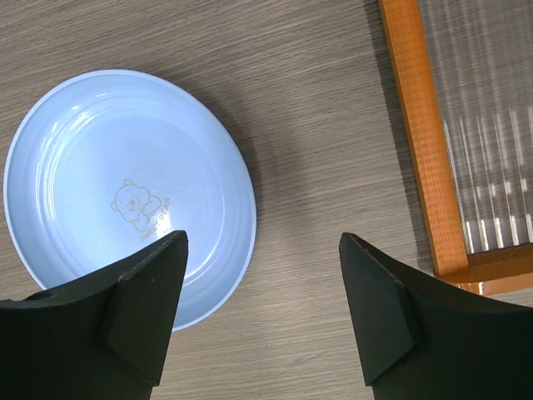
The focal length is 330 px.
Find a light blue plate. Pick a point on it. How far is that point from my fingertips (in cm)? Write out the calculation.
Where the fingertips would meet: at (261, 239), depth: about 14.9 cm
Light blue plate: at (121, 162), depth: about 25.2 cm
Ahead = object depth - fingertip depth = 25.2 - 14.9 = 10.3 cm
Right of the fingertips: about -11.1 cm
Down from the fingertips: about -4.7 cm
Distance = sqrt(ahead^2 + right^2 + down^2) = sqrt(10.3^2 + (-11.1)^2 + (-4.7)^2) = 15.9 cm
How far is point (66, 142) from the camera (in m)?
0.25
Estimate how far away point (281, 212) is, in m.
0.25
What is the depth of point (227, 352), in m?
0.28
